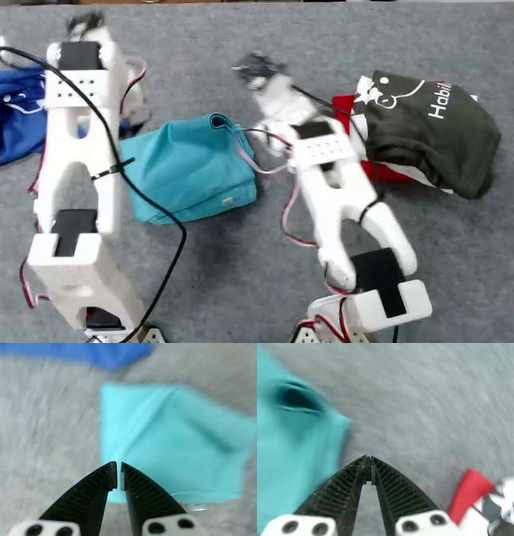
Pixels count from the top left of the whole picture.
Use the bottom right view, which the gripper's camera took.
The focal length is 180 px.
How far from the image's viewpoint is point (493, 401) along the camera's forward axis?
238 millimetres

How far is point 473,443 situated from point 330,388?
0.177 metres

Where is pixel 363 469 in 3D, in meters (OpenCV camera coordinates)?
(-0.013, 0.021, 0.119)

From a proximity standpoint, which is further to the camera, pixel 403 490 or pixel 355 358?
pixel 355 358

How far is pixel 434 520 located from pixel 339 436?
4.75 inches

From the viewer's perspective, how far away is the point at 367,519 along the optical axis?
0.181 meters

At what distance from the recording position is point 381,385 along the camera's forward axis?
199 millimetres

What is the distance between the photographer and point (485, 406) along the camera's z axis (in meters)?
0.234

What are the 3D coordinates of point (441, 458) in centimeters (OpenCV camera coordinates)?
(6.7, 2.5, 20.9)

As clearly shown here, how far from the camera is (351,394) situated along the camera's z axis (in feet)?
0.621

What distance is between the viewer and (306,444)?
0.174 meters

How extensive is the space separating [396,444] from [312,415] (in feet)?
0.295

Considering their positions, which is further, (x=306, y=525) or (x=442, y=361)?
(x=442, y=361)

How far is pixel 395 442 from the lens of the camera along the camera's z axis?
0.197 metres

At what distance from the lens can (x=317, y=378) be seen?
0.598 ft

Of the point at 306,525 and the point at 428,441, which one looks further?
the point at 428,441

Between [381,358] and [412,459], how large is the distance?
0.116m

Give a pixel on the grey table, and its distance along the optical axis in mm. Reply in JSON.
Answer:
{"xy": [437, 403], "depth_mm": 216}
